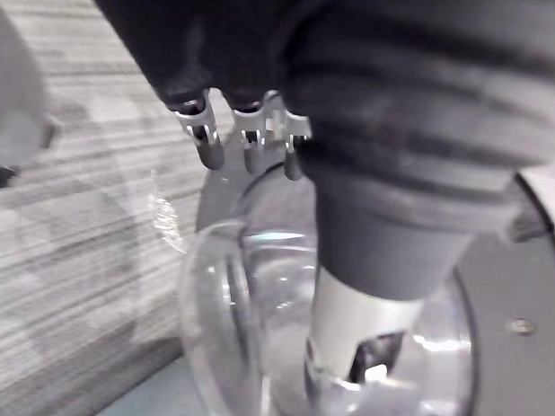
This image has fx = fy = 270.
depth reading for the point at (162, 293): 22.9 inches
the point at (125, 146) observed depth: 21.2 inches
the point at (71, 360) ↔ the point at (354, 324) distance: 23.4 inches
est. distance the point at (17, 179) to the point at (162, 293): 12.4 inches
